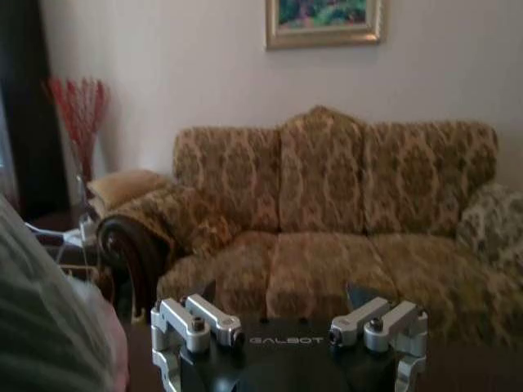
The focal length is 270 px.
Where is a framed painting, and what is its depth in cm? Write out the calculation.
Location: (298, 24)
Opposite edges: (266, 24), (382, 24)
Span in the image = 382 − 266 = 116 px
Real span ≈ 79.7 cm
Depth = focal length × real span ÷ span in the image = 270 × 79.7 ÷ 116 = 185.5 cm
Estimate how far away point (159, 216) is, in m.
1.411
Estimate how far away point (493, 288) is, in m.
1.084
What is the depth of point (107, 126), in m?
2.226
